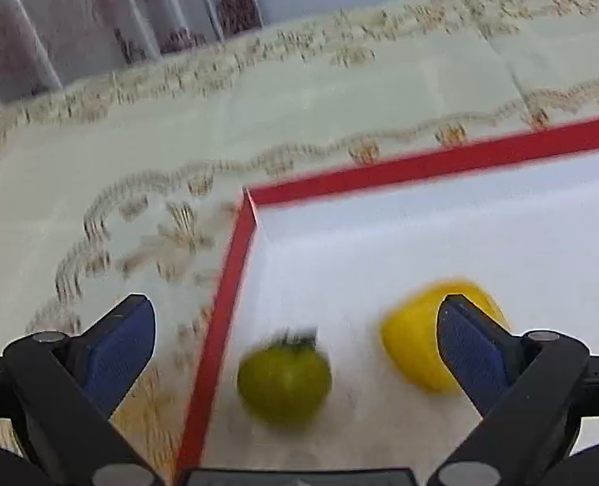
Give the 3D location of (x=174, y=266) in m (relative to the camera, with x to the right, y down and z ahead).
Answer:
(-0.068, 0.013, 0.316)

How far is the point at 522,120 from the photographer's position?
12.87 inches

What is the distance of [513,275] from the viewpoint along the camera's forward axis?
0.243 metres

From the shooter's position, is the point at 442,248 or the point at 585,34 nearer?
the point at 442,248

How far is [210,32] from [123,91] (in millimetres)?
739

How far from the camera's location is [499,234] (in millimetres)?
264

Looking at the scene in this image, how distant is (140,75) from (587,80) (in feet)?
1.353

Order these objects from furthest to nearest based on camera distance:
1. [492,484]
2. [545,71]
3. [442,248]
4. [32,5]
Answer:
[32,5], [545,71], [442,248], [492,484]

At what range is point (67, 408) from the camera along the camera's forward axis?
0.077 m

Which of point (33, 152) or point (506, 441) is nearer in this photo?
point (506, 441)

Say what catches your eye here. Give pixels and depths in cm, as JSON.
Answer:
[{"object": "green fruit", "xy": [285, 385], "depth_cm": 20.5}]

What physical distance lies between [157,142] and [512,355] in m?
0.375

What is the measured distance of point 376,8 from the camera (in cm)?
52.4

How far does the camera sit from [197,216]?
0.347 metres

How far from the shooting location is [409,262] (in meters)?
0.267

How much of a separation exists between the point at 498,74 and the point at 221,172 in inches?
7.84

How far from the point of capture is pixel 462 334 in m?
0.122

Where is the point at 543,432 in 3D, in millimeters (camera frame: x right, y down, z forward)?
(32, 26, 72)
